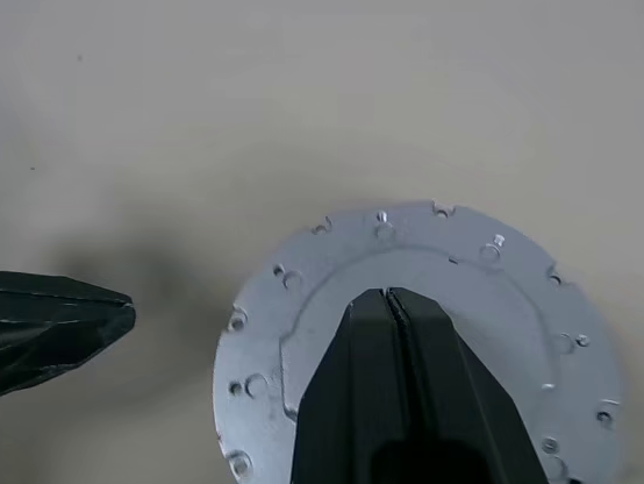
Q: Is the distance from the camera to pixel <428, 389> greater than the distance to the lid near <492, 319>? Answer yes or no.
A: No.
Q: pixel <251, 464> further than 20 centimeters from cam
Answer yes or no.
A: No.
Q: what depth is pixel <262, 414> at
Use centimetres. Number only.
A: 9.4
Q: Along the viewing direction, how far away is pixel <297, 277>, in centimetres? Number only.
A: 11.1
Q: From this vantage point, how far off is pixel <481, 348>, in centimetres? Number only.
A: 9.6
